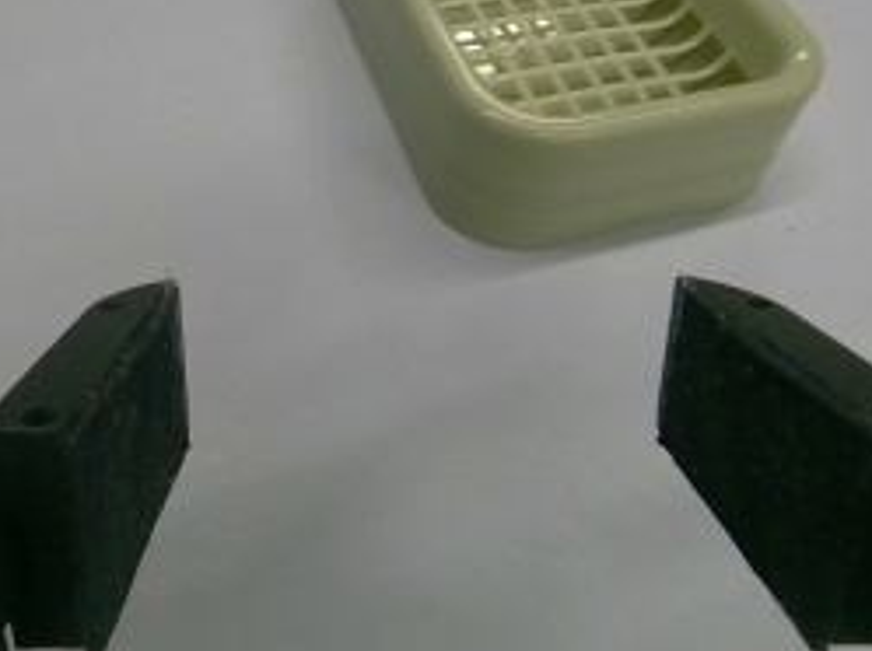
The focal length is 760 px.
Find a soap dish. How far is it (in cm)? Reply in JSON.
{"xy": [572, 40], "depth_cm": 18.4}
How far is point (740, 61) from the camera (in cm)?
17.4
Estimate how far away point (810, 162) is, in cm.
18.8
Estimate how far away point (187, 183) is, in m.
0.177
